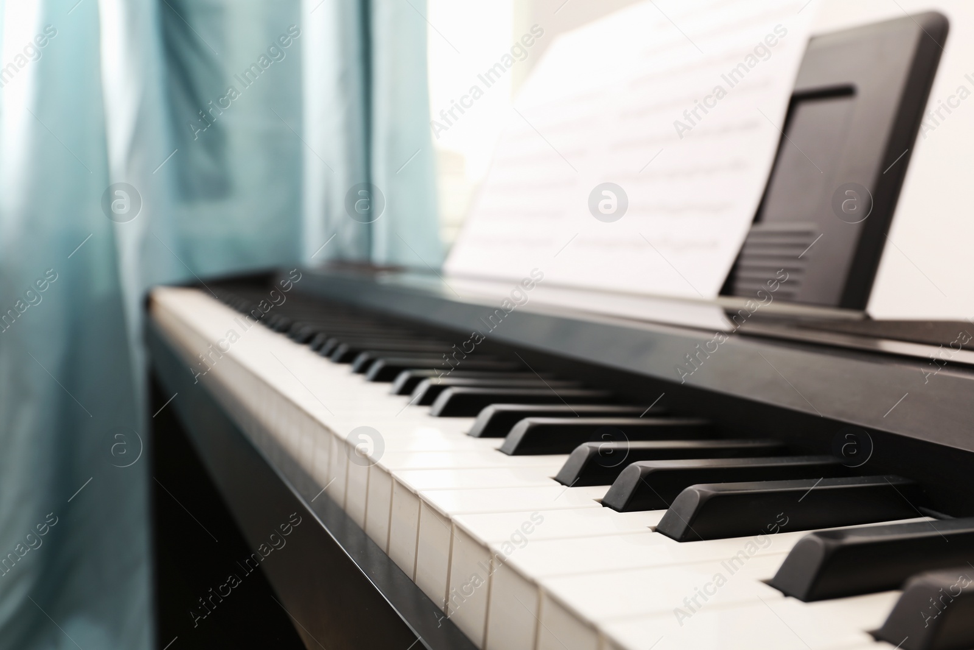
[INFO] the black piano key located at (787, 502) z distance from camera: 12.3 inches.
